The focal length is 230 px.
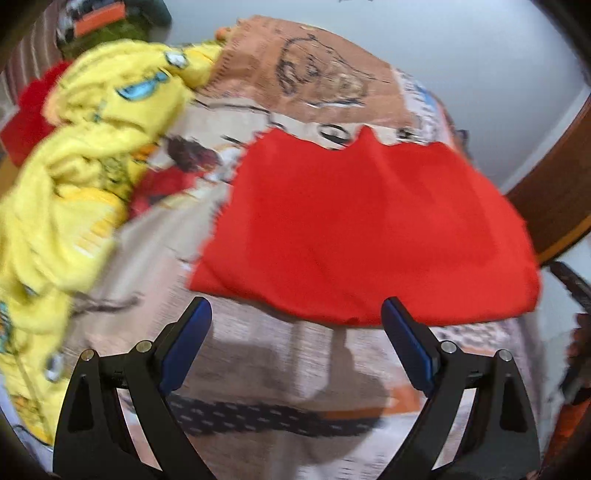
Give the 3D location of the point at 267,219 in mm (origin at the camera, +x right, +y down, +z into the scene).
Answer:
(-23, -15, 180)

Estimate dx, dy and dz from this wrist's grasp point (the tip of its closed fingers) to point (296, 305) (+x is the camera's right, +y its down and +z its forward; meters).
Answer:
(0.001, 0.010, 0.015)

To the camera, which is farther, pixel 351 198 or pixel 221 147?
pixel 221 147

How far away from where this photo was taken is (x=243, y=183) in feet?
0.636

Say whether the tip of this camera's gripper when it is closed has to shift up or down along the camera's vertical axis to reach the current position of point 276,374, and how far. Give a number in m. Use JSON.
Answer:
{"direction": "down", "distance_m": 0.058}

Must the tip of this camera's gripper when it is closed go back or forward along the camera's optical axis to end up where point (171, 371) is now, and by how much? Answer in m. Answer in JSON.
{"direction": "back", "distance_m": 0.068}

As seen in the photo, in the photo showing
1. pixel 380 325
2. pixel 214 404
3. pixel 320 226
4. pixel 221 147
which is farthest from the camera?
pixel 221 147

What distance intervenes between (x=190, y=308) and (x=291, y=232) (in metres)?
0.105

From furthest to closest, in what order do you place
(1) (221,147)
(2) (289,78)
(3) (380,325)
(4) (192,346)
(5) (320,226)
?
(2) (289,78), (1) (221,147), (5) (320,226), (3) (380,325), (4) (192,346)

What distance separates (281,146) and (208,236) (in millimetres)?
125

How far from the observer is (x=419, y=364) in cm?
6.5

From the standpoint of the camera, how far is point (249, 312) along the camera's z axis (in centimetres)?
15.6

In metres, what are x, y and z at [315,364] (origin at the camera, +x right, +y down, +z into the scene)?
(0.013, 0.087, 0.138)

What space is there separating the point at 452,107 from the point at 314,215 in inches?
61.84

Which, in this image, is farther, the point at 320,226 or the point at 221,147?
the point at 221,147

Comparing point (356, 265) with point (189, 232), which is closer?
point (356, 265)

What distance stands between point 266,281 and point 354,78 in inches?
19.10

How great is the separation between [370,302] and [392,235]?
60mm

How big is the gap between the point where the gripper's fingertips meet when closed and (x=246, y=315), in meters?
0.047

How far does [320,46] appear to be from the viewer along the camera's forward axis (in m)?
0.360

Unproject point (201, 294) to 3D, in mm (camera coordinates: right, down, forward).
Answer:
(-72, 44, 160)

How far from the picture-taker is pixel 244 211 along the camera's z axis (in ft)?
0.587

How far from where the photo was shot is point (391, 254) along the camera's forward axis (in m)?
0.167

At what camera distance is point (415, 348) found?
70 mm

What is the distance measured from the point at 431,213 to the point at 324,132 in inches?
10.12

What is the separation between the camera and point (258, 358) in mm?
139

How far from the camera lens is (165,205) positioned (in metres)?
0.202
